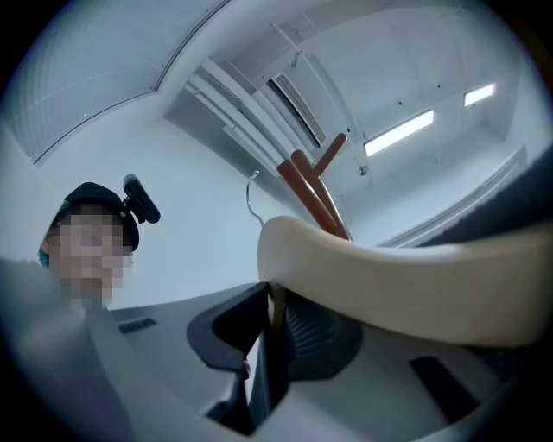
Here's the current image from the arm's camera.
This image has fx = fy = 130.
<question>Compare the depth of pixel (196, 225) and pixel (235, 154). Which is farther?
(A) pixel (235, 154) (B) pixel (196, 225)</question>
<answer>A</answer>
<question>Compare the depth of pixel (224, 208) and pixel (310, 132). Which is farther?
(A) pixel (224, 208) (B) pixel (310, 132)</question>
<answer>B</answer>
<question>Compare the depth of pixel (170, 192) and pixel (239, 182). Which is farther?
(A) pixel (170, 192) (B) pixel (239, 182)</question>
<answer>B</answer>
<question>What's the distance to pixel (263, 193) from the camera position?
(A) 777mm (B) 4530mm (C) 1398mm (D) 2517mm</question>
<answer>C</answer>
